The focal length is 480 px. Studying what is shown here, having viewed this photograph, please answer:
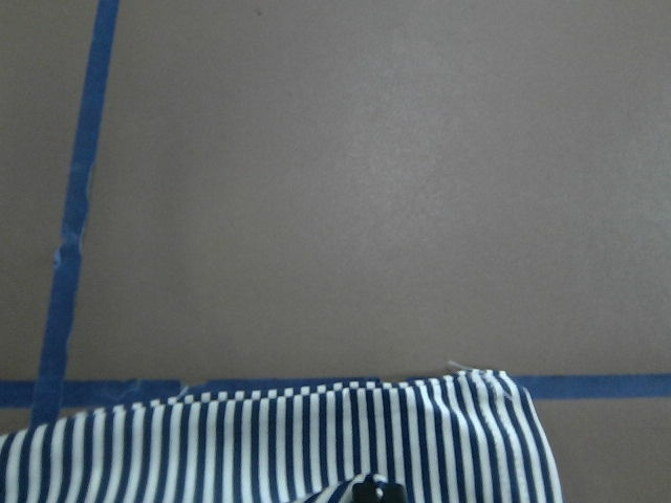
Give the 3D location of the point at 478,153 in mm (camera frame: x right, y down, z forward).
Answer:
(71, -48, 242)

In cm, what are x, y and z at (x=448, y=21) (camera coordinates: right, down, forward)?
(6.1, -12.6, 26.7)

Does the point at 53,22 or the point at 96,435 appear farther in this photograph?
the point at 53,22

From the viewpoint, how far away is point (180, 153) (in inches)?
8.72

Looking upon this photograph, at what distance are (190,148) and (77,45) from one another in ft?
0.256

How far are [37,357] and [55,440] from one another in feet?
0.107

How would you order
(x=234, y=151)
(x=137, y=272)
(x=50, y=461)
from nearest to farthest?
1. (x=50, y=461)
2. (x=137, y=272)
3. (x=234, y=151)

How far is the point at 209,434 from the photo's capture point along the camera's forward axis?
0.183m

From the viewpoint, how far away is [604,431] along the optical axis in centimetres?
20.4

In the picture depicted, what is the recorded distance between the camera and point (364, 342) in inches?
8.04

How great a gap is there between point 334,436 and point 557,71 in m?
0.223

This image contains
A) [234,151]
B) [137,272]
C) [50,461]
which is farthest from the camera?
[234,151]

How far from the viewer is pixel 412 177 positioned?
0.233 meters

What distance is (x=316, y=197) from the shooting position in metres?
0.223

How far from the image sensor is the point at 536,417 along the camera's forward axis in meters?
0.201

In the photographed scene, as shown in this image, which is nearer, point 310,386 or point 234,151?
point 310,386

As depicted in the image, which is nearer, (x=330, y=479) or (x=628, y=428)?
(x=330, y=479)

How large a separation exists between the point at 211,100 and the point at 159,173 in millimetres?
45

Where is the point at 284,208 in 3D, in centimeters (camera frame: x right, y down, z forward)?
(-2.4, -1.9, 21.9)

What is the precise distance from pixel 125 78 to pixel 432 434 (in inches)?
8.31

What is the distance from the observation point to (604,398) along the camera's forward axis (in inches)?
8.23

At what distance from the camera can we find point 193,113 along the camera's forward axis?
0.751 ft

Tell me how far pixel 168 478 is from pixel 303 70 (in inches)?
7.55
